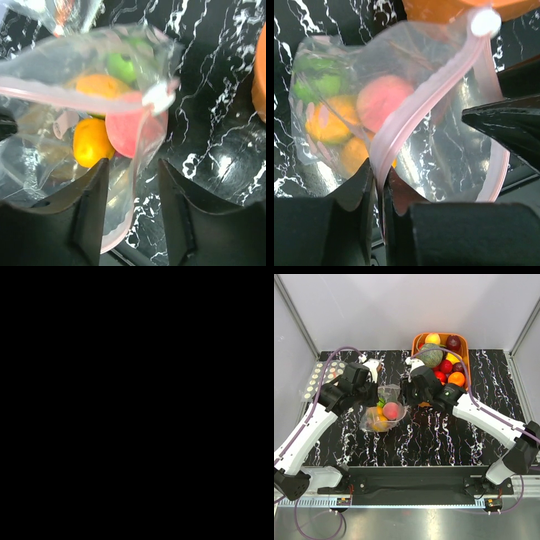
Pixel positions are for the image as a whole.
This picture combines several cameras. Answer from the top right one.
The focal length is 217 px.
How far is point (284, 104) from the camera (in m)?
0.375
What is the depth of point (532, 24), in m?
0.414
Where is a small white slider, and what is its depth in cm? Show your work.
Pixel: (485, 22)
Endpoints: (471, 23), (500, 23)
Apparent size = 500 - 471 = 29 px
True size ≈ 1.8 cm
Distance from the camera = focal length · true size / apparent size = 217 · 1.8 / 29 = 13.5 cm
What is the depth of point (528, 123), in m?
0.126
